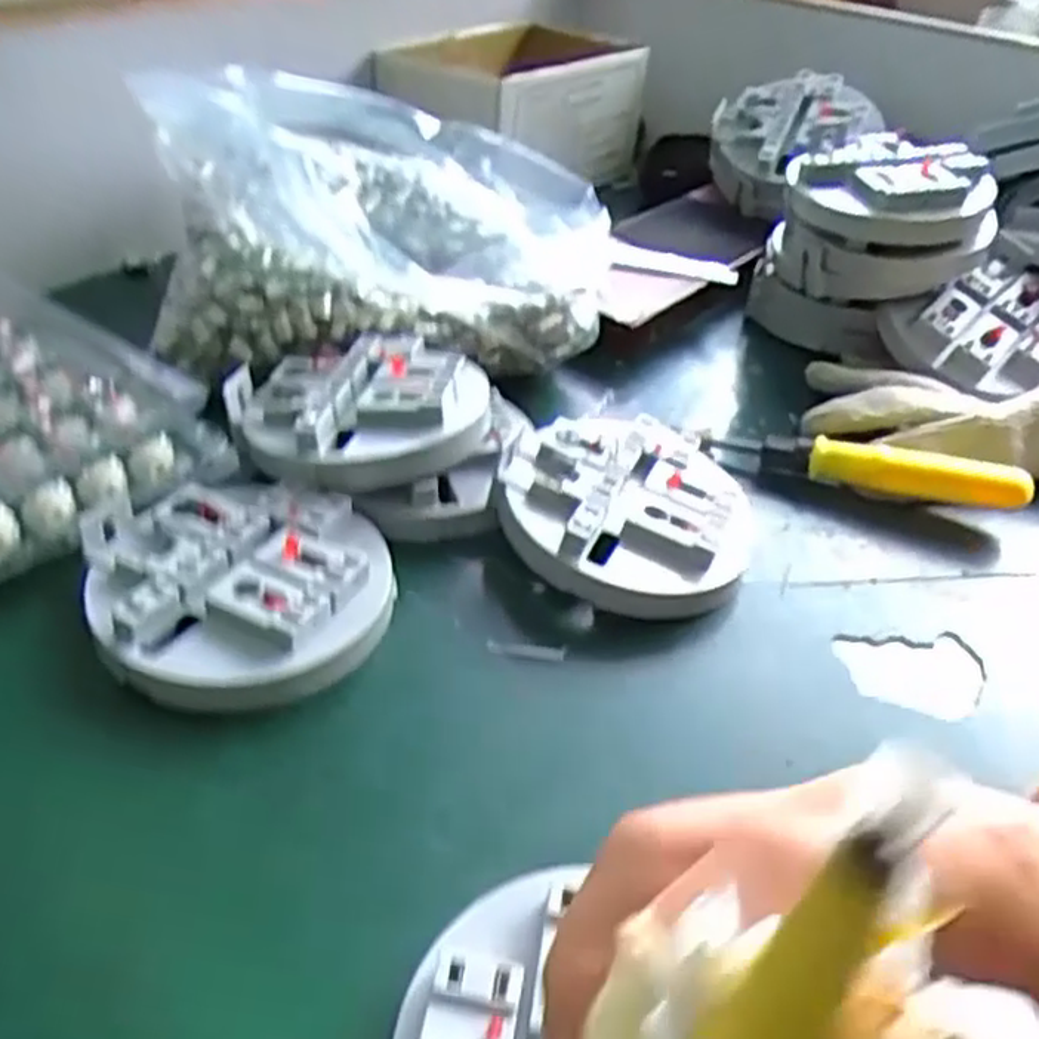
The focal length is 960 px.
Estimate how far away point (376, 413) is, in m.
0.392
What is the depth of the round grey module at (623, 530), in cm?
38.5
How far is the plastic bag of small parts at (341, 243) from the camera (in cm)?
48.5
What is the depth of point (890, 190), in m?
0.486
